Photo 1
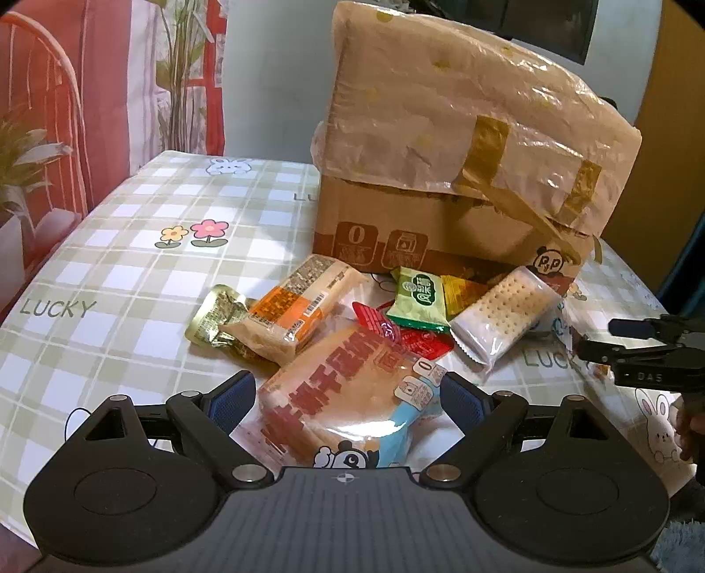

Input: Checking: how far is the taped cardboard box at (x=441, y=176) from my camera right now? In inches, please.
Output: 9.2 in.
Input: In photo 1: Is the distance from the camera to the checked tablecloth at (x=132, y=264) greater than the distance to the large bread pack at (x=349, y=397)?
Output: Yes.
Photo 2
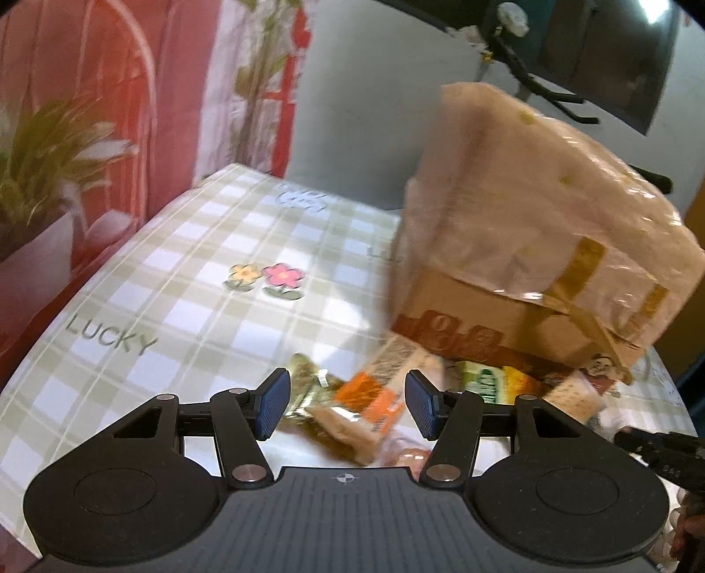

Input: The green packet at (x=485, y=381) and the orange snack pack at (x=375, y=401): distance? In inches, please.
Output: Straight line: 4.5 in.
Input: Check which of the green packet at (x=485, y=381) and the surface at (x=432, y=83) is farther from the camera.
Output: the surface at (x=432, y=83)
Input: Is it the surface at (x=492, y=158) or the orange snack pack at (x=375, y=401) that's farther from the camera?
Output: The farther one is the orange snack pack at (x=375, y=401).
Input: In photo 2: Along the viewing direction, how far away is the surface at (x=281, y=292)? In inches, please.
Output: That's 12.3 in.
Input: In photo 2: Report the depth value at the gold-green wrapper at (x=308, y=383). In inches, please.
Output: Close to 9.0 in.
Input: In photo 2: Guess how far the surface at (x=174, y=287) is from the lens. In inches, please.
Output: The camera is 11.1 in from the surface at (x=174, y=287).
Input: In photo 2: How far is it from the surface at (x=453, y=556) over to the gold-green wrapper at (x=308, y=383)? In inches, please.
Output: Best guess: 7.8 in.
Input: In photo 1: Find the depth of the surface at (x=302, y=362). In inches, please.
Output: Roughly 6.9 in from the viewpoint.
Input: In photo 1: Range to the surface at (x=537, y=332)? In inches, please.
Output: Roughly 10.8 in from the viewpoint.
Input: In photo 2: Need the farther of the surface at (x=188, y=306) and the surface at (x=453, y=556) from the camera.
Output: The surface at (x=188, y=306) is further.
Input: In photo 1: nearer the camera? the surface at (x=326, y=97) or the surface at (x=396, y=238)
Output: Closer: the surface at (x=396, y=238)
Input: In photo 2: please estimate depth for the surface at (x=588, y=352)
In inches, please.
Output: Its depth is about 10.2 in.
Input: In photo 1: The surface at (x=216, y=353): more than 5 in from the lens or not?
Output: Yes.
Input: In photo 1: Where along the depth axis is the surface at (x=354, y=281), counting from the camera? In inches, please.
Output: Estimated at 10.2 in.
